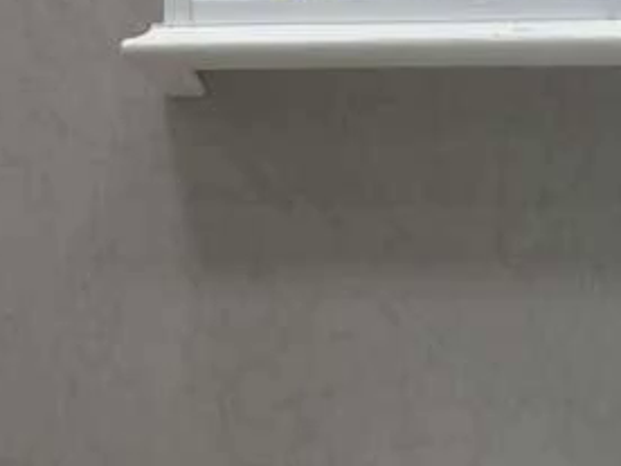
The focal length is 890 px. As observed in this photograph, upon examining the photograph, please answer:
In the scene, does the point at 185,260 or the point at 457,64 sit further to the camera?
the point at 185,260

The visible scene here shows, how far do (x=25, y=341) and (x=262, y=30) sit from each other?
0.955 ft

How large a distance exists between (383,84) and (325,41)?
0.416 ft

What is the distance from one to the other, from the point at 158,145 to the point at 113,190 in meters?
0.05

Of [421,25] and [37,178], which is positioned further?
[37,178]

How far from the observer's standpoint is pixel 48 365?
0.63 meters

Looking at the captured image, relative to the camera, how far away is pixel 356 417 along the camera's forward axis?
2.063 ft

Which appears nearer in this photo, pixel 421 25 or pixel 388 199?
pixel 421 25

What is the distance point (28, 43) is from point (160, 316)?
22.2 cm

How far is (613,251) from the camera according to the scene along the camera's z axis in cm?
62.8

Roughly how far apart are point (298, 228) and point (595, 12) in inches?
9.09

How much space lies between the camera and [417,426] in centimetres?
62.8

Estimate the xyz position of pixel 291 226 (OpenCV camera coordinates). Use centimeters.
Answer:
(-1.5, -0.4, 63.2)

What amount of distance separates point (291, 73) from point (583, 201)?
0.715 feet

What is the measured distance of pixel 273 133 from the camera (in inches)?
24.95

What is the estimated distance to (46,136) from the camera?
63.7 cm

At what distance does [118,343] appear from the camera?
633mm

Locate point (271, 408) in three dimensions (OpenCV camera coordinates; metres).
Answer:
(-0.029, 0.126, 0.630)

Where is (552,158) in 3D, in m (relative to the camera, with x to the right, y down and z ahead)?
(0.161, -0.049, 0.630)

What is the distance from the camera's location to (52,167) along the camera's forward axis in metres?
0.64

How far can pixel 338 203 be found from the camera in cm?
63.2
